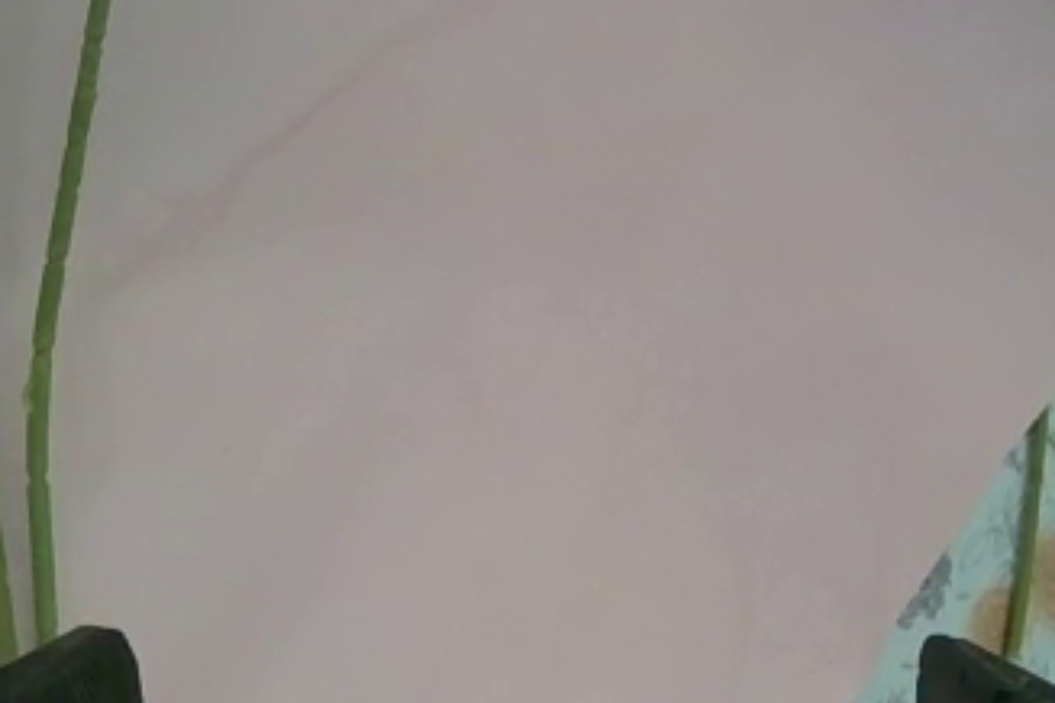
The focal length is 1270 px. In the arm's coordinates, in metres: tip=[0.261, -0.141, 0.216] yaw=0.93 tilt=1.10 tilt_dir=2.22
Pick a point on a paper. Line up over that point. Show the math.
Paper: pixel (621, 198)
Spot straight below the gripper: (153, 681)
Offset right in the picture ≈ 0.140 m
Offset up in the picture ≈ 0.155 m
Picture right, in the arm's axes = (cos(yaw), sin(yaw)) = (cos(0.93), sin(0.93)) = (0.598, 0.802)
Picture up, in the arm's axes = (-sin(yaw), cos(yaw)) = (-0.802, 0.598)
Move = offset right × picture right + offset up × picture up = 0.140 × (0.598, 0.802) + 0.155 × (-0.802, 0.598) = (-0.041, 0.205) m
New position = tip + move = (0.261, -0.141) + (-0.041, 0.205) = (0.220, 0.064) m
Distance to move = √((-0.041)² + 0.205²) = 0.209 m
Lined up already (within 0.02 m)? 0.209 ≥ 0.02, so no
